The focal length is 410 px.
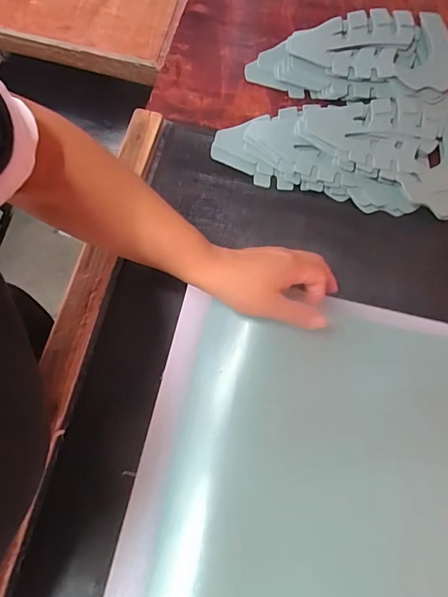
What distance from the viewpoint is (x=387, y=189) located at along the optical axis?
0.443 metres

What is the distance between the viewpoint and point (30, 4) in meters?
0.764

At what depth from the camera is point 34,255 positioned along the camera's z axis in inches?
53.85

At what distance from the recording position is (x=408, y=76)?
0.486 metres

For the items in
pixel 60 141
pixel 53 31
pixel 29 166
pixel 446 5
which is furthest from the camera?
pixel 53 31

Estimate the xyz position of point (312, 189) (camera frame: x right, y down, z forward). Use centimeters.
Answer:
(9.6, -11.9, 45.2)

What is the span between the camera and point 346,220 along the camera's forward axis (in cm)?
44.9

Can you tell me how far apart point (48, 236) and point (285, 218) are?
1.142 m

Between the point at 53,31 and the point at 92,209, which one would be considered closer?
the point at 92,209

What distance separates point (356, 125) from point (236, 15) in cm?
22.9

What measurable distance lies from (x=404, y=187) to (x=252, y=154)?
0.539ft

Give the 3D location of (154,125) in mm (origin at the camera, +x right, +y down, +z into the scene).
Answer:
(-79, -194, 453)

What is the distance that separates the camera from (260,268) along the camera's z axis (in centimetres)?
34.8

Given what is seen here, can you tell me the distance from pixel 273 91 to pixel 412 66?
0.541 ft

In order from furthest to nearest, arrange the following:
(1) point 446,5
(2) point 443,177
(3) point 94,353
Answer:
(1) point 446,5, (2) point 443,177, (3) point 94,353

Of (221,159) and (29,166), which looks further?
(221,159)

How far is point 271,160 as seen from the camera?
1.497ft

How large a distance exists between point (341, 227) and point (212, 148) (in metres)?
0.169

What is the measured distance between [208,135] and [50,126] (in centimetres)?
21.4

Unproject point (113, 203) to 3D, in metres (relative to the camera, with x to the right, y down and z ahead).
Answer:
(-0.088, -0.075, 0.319)

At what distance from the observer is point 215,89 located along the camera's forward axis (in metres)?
0.493

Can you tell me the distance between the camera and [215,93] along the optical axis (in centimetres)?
49.3

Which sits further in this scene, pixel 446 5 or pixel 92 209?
pixel 446 5
